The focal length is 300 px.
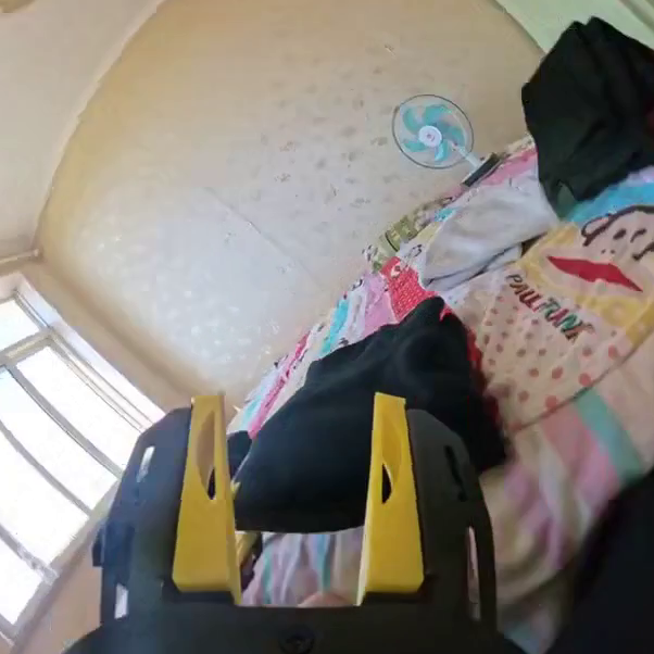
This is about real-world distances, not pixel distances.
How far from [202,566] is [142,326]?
2.481 m

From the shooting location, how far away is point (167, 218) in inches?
71.75

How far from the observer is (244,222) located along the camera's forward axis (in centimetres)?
178.4

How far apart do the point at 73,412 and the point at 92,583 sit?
1.217 meters

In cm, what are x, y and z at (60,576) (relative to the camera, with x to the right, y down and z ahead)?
(-132.8, 113.6, 76.8)

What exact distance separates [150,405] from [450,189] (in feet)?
7.814

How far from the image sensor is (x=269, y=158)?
165.0 centimetres

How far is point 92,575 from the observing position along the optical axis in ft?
2.876

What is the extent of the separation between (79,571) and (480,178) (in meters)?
2.685

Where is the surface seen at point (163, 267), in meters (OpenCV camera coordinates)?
(-1.105, -0.457, 1.939)

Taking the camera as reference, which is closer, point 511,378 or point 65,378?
point 511,378

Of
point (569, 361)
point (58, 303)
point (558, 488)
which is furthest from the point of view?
point (58, 303)

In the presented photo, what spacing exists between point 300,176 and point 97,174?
1510mm

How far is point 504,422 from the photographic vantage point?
194mm

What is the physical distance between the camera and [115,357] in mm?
1986

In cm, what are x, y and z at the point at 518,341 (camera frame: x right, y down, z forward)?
(17.3, 0.4, 25.0)

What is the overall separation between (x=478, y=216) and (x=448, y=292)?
0.182m

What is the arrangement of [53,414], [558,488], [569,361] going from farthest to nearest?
[53,414] > [569,361] > [558,488]

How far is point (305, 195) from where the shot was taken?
1.694 m

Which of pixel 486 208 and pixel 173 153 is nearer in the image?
pixel 486 208

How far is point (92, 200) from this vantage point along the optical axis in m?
1.818

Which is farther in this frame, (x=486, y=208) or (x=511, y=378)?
(x=486, y=208)

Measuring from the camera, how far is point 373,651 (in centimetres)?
3.1
